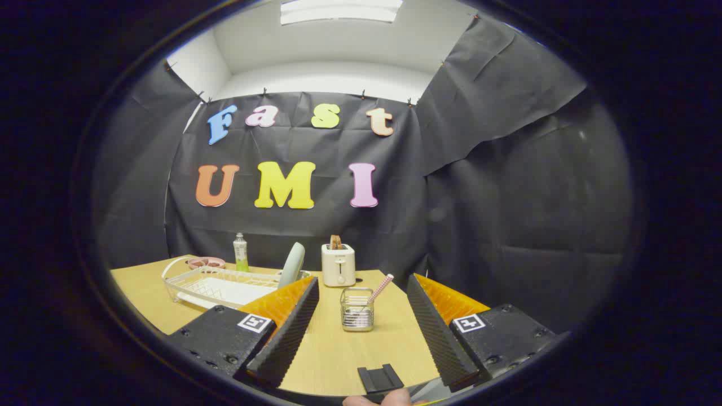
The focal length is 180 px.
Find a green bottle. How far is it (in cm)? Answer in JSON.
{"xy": [240, 253], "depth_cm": 60.9}
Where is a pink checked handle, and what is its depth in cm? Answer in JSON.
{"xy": [380, 288], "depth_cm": 33.3}
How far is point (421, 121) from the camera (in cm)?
115.8
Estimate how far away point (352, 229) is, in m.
1.04
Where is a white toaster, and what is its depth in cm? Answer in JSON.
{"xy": [338, 264], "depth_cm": 62.2}
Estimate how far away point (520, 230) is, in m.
0.42
